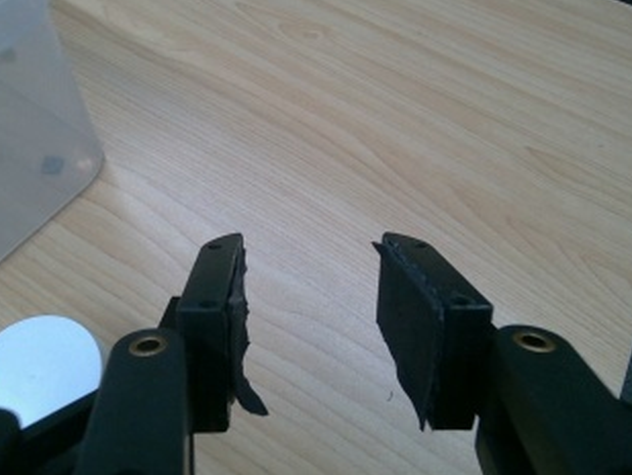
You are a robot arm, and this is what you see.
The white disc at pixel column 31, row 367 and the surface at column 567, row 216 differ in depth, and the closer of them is the white disc at pixel column 31, row 367.
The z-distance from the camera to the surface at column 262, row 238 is 8.7 inches.
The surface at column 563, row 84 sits 12.0 inches from the camera.
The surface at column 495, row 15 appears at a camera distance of 13.3 inches.
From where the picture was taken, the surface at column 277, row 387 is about 7.3 inches away.
